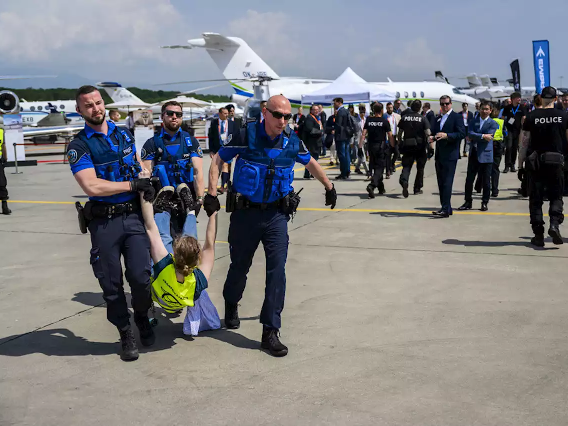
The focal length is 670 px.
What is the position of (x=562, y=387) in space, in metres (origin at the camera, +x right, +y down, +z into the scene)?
(1.69, 1.06, 4.09)

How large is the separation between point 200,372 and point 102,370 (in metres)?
0.67

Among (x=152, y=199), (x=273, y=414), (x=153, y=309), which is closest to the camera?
(x=273, y=414)

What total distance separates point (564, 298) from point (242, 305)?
2898mm

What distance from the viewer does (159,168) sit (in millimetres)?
6137

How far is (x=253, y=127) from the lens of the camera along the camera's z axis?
16.1 feet

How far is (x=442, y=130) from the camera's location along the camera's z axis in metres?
10.6

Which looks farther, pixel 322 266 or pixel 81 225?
pixel 322 266

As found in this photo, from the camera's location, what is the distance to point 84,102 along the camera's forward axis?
14.9ft

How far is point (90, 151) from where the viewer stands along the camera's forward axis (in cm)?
457

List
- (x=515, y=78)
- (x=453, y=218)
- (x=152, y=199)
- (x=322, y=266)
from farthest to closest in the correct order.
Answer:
(x=515, y=78), (x=453, y=218), (x=322, y=266), (x=152, y=199)

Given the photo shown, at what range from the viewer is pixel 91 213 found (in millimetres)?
4633

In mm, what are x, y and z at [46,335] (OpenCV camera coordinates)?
(-1874, 968, 5317)

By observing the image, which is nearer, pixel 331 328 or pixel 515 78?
pixel 331 328

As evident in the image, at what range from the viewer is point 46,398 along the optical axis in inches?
160

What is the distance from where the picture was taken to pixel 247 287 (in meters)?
6.72

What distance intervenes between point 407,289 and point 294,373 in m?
2.36

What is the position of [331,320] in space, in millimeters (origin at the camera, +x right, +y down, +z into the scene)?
(394, 887, 5547)

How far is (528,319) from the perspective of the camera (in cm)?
549

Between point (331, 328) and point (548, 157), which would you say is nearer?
point (331, 328)

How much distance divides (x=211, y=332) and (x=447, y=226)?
218 inches

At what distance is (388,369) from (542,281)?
2.94m

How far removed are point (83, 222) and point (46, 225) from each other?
6523 mm
